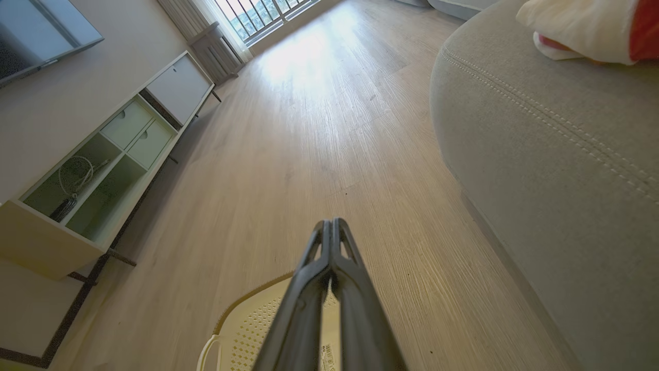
The spot at (460, 74) vs the spot at (483, 238): is the first one nearer the camera? Return JSON.
Answer:
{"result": true}
From the viewpoint of this shot, is the spot at (246, 241) under 20 in away? Return JSON.
Answer:
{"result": false}
4 in — is the spot at (513, 127) closer than that to the camera? Return JSON.
Answer:
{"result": false}
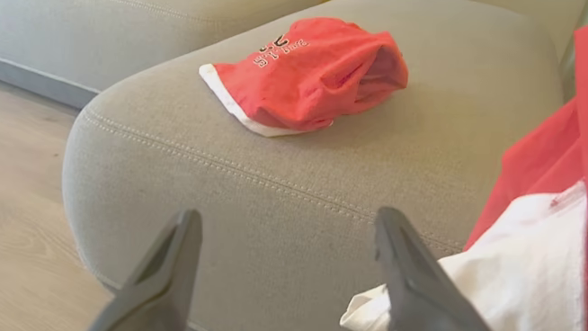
The spot at (27, 81) vs the spot at (343, 209): is the first one nearer the camera? Return JSON.
Answer:
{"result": false}
From the viewpoint of this shot, is the spot at (315, 164) under 40 in away? Return JSON.
Answer:
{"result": true}
3 in — is the spot at (572, 236) closer than that to the camera? Return JSON.
Answer:
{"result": false}
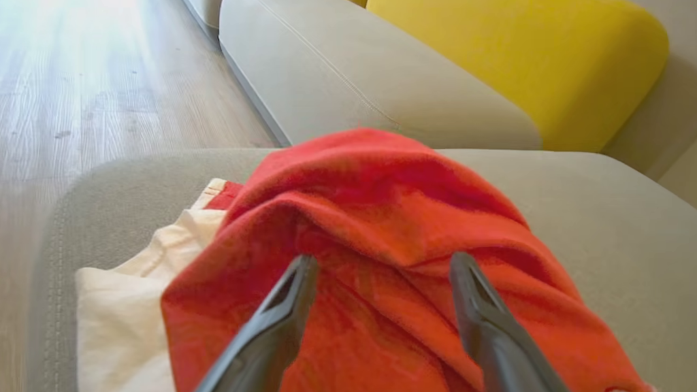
The spot at (132, 92) vs the spot at (574, 58): is the first one nearer the camera? Return JSON.
Answer:
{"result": false}
From the viewpoint of this shot, is the spot at (604, 8) under 20 in away? Return JSON.
Answer:
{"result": false}
10 in — is the spot at (380, 49) closer than that to the camera? Return JSON.
Answer:
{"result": false}
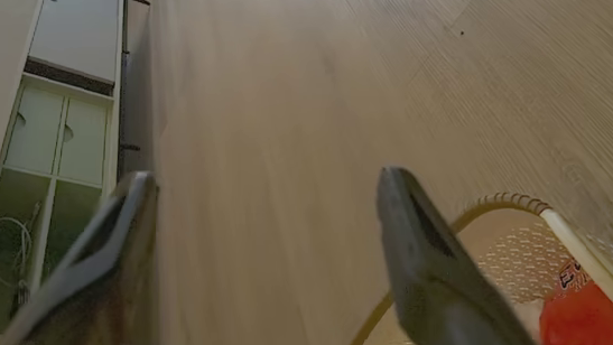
The spot at (316, 266) vs the spot at (586, 186): is the first one nearer the camera? Return JSON.
Answer:
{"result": false}
From the viewpoint of this shot, is the spot at (156, 27) under 60 in away? Return JSON.
Answer:
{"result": false}
20 in — is the spot at (383, 59) closer than that to the camera? Return JSON.
Answer:
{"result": false}
